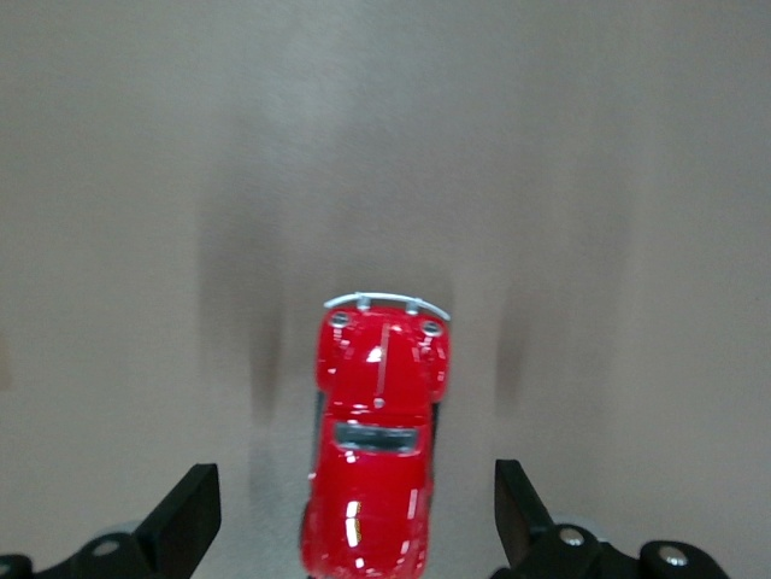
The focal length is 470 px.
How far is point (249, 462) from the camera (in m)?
0.18
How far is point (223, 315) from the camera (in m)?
0.17
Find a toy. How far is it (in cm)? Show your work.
Position in the image: (383, 355)
Endpoints: (316, 432), (433, 443)
Span in pixels = sqrt((433 - 316)^2 + (443 - 432)^2) = 118 px
Actual span ≈ 3.9 cm
Depth = focal length * actual span / span in pixels = 470 * 3.9 / 118 = 15.5 cm
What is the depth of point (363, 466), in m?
0.15
